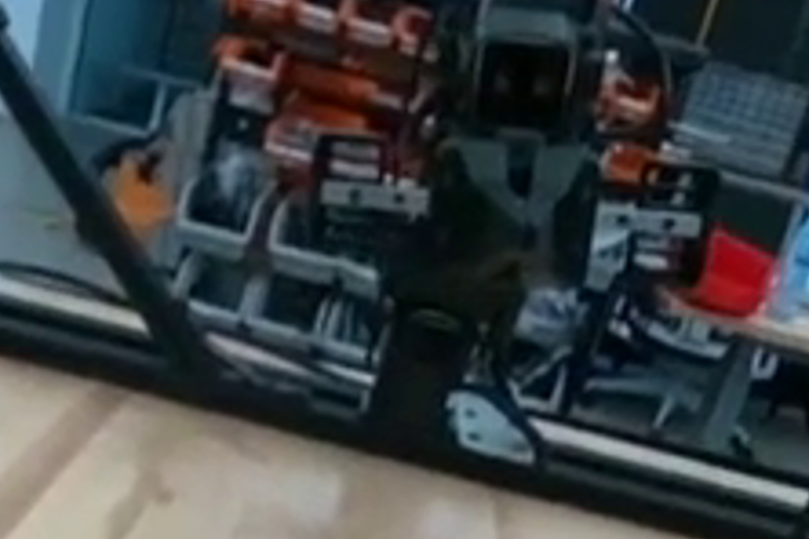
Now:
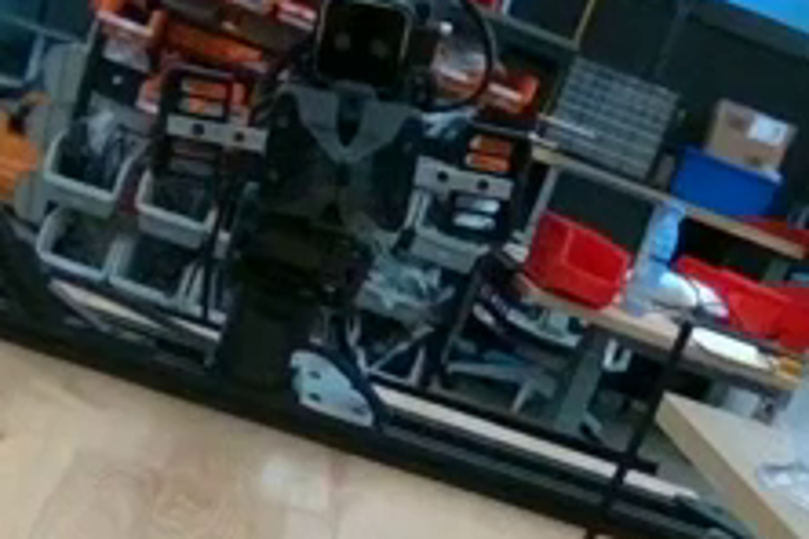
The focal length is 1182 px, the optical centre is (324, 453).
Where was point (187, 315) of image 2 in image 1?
[331, 355]
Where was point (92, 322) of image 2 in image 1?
[247, 374]
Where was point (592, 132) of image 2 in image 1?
[724, 136]
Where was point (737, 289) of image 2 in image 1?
out of view
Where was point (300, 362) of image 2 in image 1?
[456, 402]
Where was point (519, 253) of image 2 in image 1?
[656, 265]
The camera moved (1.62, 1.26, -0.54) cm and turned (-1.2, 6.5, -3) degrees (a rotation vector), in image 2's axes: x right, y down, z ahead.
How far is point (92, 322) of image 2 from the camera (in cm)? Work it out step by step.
Match in image 1: (247, 374)
Lens distortion: small
Without the rotation = (247, 374) rotated by (1.2, -6.5, 3) degrees = (116, 340)
Parallax in x = 116 − 92 = 24 px
Pixels from centre = 116 − 324 = -208 px
Depth = (focal length × move right − pixels from centre × move ahead) ÷ parallax = (1182 × 1.62 − (-208) × (-0.54)) ÷ 24 = (1914.84 − 112.32) ÷ 24 = 1802.52 ÷ 24 = 75.1 cm
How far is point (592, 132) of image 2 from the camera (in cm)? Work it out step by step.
Match in image 1: (724, 136)
Lens distortion: small
Without the rotation = (724, 136) rotated by (1.2, -6.5, 3) degrees = (597, 137)
Parallax in x = 597 − 592 = 5 px, too small to triangulate
Estimated depth ≈ 379.9 cm
